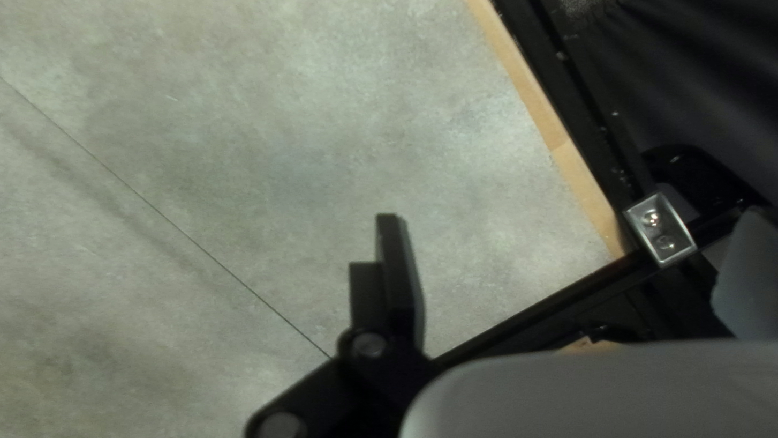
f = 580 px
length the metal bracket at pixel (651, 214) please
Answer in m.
0.034m or so.
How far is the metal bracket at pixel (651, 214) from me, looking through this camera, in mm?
I'd say 282mm.
